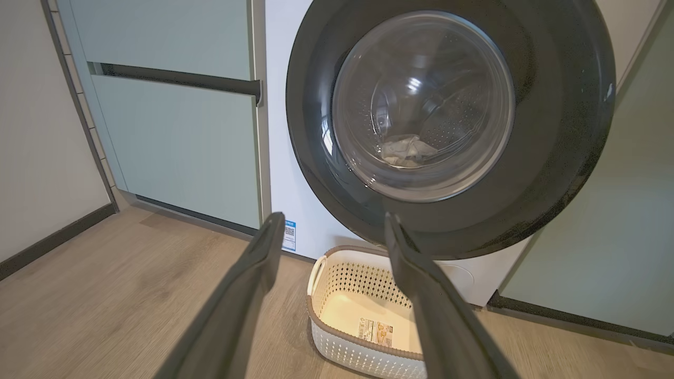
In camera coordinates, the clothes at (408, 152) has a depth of 51.8 centimetres.
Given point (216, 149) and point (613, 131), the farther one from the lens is point (216, 149).
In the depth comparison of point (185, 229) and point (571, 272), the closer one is point (571, 272).
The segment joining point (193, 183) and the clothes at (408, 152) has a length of 62.7 centimetres.
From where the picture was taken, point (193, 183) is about 76.8 centimetres away.
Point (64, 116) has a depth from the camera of 72.6 centimetres.
